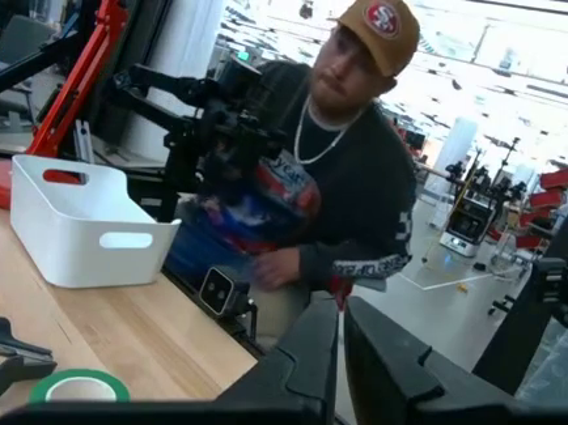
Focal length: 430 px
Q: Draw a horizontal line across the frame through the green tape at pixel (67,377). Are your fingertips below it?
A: no
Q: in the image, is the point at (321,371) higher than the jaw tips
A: no
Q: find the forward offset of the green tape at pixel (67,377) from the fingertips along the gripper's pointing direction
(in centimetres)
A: approximately 14.7 cm
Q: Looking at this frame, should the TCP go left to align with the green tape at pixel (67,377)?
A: yes
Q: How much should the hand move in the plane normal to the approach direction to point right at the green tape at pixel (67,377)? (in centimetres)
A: 17.5 cm left, then 13.5 cm down
